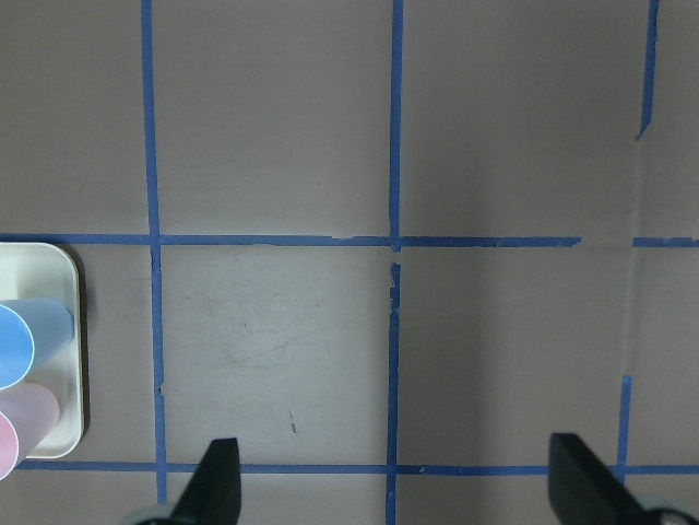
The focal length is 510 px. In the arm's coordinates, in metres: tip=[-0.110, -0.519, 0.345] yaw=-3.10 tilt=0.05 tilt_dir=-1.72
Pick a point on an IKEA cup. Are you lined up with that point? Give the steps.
IKEA cup: at (35, 325)
Going straight down, the gripper lands at: (364, 299)
Error right in the image ≈ -0.290 m
Error up in the image ≈ -0.006 m
Image right, in the arm's axes = (cos(yaw), sin(yaw)) = (cos(-3.10), sin(-3.10)) = (-0.999, -0.042)
Image up, in the arm's axes = (-sin(yaw), cos(yaw)) = (0.042, -0.999)
Move = error right * image right + error up * image up = -0.290 * (-0.999, -0.042) + (-0.006) * (0.042, -0.999) = (0.289, 0.018) m
Target = tip + move = (-0.110, -0.519) + (0.289, 0.018) = (0.179, -0.501) m
Distance to move = sqrt(0.289^2 + 0.018^2) = 0.290 m
Lined up (within 0.02 m)? 0.290 >= 0.02, so no
